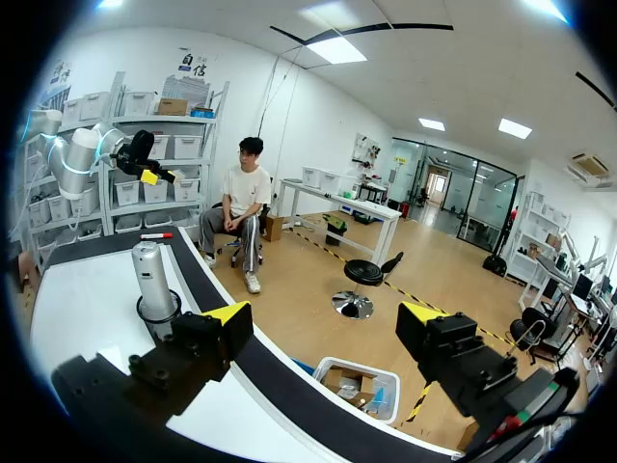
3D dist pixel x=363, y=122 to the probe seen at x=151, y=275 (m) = 5.15
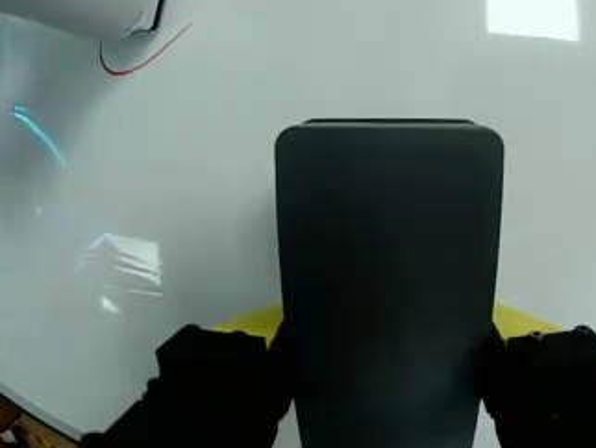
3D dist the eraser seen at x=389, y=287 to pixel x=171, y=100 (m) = 0.13
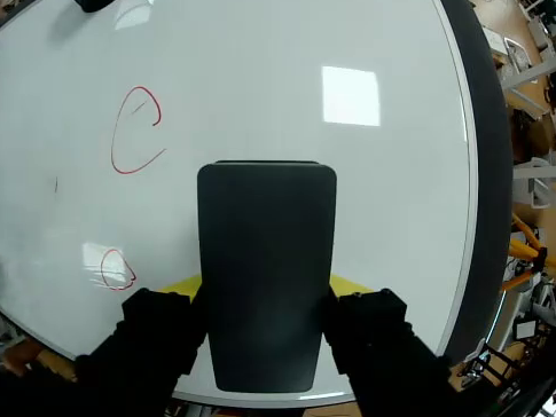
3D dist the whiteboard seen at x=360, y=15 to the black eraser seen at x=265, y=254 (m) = 0.25
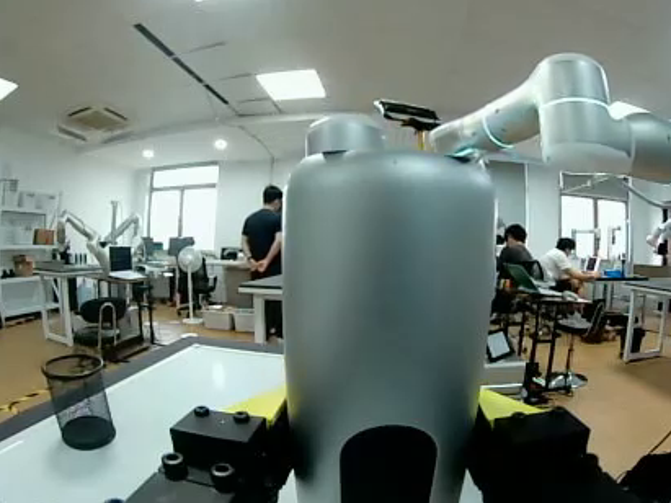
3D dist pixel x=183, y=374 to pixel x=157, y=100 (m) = 3.82
